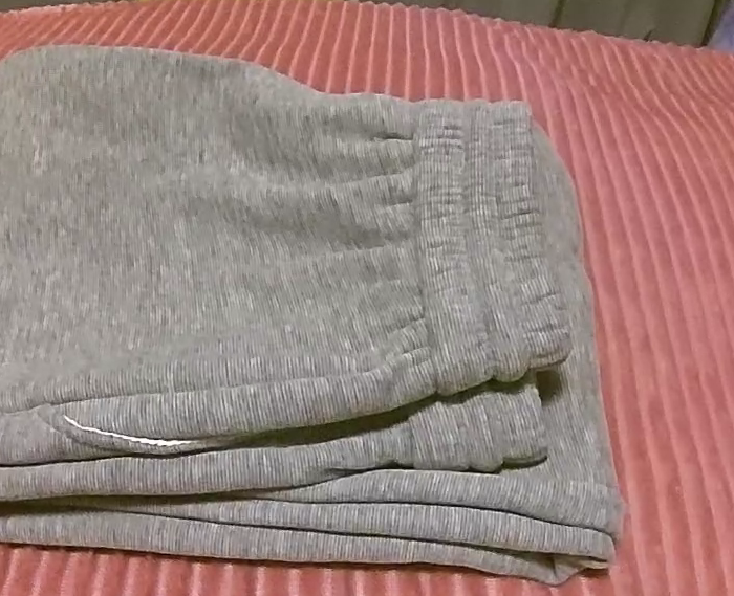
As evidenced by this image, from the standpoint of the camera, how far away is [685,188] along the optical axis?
1.262ft

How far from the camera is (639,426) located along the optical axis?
0.26m

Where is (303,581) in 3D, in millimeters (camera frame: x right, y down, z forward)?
(-18, 77, 202)

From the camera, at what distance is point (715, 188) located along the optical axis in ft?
1.28

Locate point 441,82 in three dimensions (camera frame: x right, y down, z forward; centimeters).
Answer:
(4.0, -12.4, 42.8)

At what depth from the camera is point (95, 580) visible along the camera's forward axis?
7.76 inches

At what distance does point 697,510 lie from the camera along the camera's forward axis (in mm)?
237

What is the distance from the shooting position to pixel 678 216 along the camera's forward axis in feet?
1.19

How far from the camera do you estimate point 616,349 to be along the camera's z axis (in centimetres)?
28.9

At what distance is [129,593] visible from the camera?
195 millimetres

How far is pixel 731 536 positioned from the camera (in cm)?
23.0

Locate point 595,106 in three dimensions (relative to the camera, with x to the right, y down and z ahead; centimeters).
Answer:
(13.0, -11.8, 43.7)
